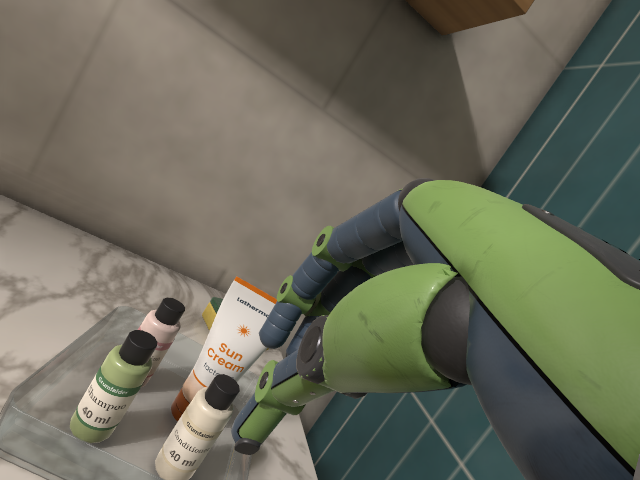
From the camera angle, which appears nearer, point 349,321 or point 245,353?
point 349,321

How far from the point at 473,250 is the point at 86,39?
1.965ft

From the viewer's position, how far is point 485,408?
0.218 feet

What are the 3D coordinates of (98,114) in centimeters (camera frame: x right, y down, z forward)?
(-30.2, -17.1, 53.8)

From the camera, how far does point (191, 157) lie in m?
0.587

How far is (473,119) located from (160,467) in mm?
668

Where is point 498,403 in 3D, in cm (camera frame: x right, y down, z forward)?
(2.8, 2.6, 6.2)

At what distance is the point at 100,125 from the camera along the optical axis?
1.780 feet

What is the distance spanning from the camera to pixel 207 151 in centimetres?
59.0

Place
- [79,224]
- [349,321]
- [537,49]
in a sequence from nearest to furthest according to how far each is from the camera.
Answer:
[349,321]
[79,224]
[537,49]

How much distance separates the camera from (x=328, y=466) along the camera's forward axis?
0.725m

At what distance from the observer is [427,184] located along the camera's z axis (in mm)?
119

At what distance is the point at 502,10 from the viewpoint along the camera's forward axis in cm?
47.7

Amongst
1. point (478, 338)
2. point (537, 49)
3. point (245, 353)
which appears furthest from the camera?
point (537, 49)

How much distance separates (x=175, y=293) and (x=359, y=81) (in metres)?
0.425

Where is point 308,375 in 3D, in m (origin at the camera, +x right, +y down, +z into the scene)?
(-0.003, 0.041, 0.120)

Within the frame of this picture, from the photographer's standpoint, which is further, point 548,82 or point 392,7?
point 548,82

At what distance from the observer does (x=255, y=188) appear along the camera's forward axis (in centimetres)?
62.7

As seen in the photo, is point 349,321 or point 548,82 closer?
point 349,321

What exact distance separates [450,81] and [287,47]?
0.276 m

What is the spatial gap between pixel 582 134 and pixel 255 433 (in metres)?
0.658

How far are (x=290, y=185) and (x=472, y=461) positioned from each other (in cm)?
46.6

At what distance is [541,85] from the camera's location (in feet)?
2.290
